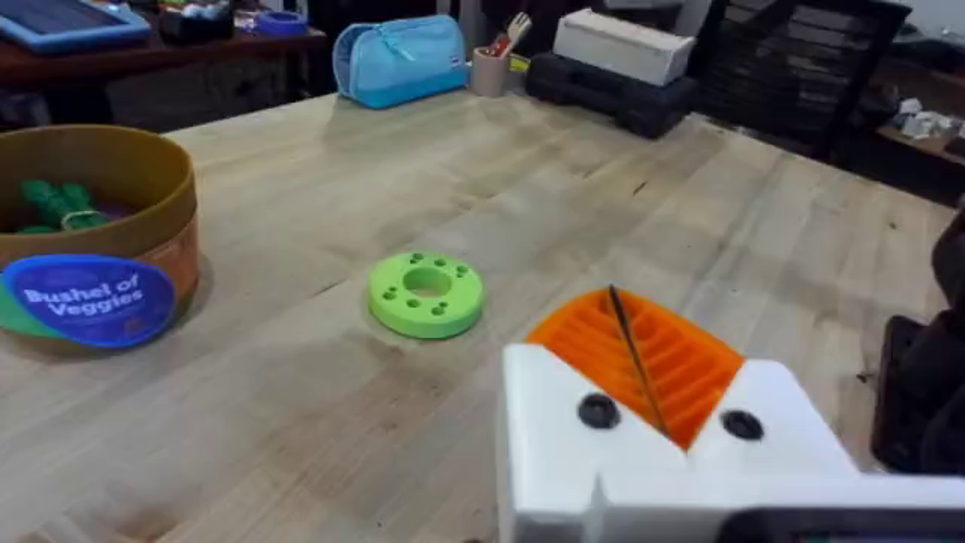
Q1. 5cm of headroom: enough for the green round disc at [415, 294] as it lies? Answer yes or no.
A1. Yes.

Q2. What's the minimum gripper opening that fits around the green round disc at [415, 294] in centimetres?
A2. Approximately 9cm.

